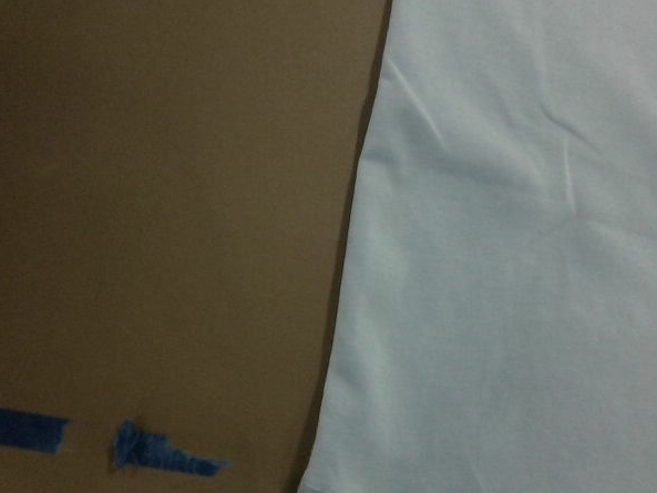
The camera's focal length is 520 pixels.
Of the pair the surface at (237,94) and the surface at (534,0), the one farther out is the surface at (534,0).
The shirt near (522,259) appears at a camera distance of 20 centimetres.
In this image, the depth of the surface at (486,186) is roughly 20 centimetres.
